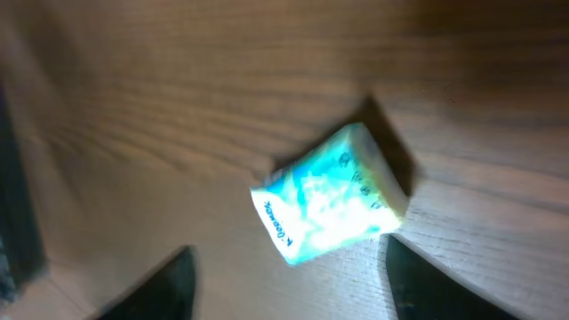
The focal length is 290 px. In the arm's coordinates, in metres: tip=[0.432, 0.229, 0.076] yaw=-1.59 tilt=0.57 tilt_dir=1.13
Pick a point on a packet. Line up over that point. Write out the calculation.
Packet: at (331, 201)
Spot straight below the gripper: (335, 213)
Error right in the picture ≈ -0.002 m
Error up in the picture ≈ 0.006 m
Picture right, in the arm's axes = (cos(yaw), sin(yaw)) = (cos(-1.59), sin(-1.59)) = (-0.019, -1.000)
Picture up, in the arm's axes = (-sin(yaw), cos(yaw)) = (1.000, -0.019)
Move = error right · picture right + error up · picture up = -0.002 · (-0.019, -1.000) + 0.006 · (1.000, -0.019) = (0.006, 0.002) m
New position = tip + move = (0.432, 0.229) + (0.006, 0.002) = (0.438, 0.231) m
Length of the move = √(0.006² + 0.002²) = 0.006 m
Already lined up (within 0.02 m)? 0.006 < 0.02, so yes
